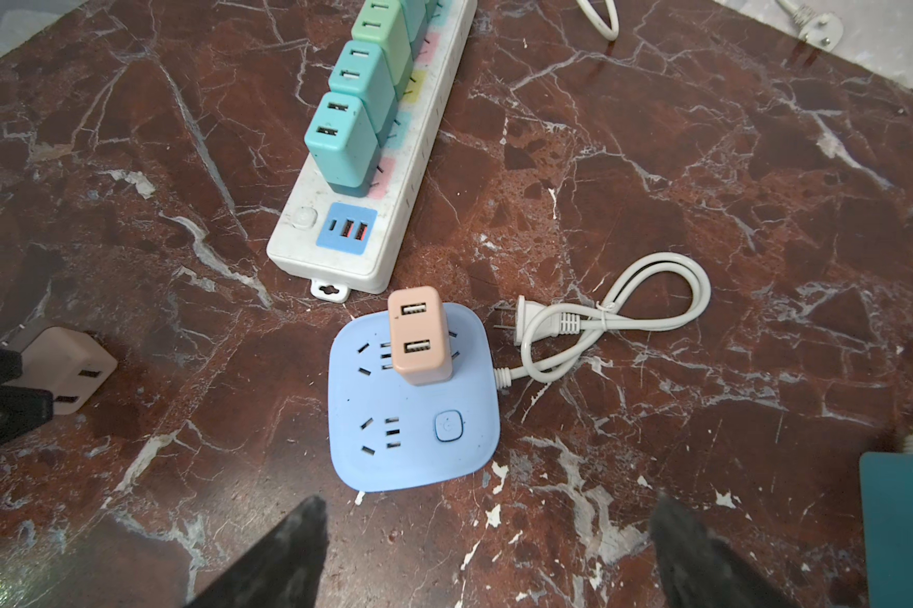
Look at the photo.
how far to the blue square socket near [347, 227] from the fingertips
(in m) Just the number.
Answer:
0.205
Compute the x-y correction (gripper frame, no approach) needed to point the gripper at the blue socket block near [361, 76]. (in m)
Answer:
0.074 left, 0.113 up
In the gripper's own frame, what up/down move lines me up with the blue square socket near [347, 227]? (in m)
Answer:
0.027 up
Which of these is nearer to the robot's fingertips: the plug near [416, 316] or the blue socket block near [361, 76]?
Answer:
plug
